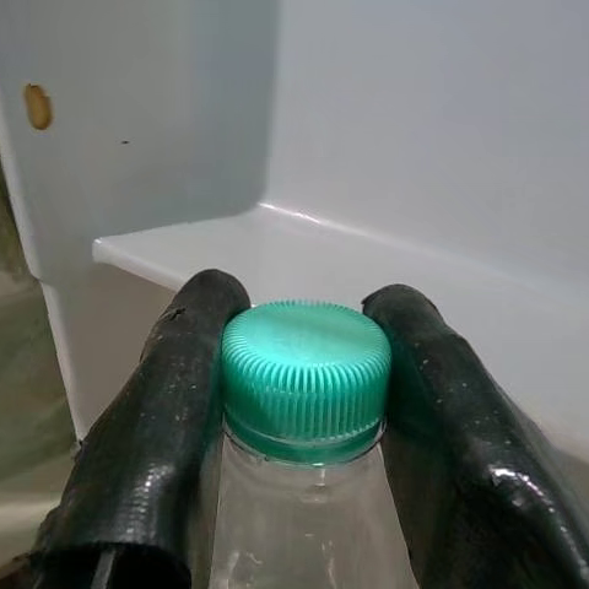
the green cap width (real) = 0.025m
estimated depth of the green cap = 0.071m
